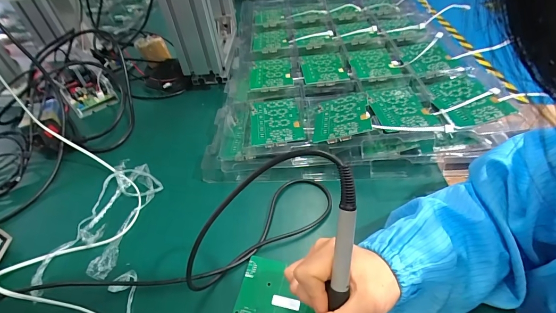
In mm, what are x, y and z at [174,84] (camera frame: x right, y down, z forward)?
(-227, -157, 664)

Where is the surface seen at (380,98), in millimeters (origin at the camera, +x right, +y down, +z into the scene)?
(179, -100, 526)

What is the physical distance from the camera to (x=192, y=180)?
18.52 inches

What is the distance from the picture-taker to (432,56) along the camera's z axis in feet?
1.942

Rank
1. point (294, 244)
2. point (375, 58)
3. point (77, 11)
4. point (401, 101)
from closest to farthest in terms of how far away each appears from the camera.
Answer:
point (294, 244), point (401, 101), point (375, 58), point (77, 11)

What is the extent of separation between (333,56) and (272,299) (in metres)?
0.505

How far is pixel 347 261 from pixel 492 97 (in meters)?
0.401

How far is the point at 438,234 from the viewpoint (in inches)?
10.53

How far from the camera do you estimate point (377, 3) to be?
0.826 metres

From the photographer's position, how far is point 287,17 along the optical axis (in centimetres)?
82.0

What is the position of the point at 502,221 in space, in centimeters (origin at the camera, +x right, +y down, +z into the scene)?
(22.2, 6.5, 30.0)

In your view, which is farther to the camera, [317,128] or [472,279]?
[317,128]

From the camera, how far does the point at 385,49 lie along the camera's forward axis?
660mm

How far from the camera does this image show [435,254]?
260 millimetres

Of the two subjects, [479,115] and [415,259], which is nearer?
[415,259]

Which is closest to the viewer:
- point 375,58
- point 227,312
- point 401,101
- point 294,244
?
point 227,312

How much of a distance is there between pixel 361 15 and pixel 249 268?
72.1cm

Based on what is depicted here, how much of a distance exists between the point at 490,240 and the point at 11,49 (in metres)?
1.205

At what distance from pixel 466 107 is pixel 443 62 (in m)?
0.143

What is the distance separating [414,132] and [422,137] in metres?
0.013

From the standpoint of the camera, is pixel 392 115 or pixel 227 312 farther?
pixel 392 115

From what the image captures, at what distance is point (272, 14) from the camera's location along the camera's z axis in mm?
871

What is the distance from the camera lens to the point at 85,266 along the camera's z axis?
381mm
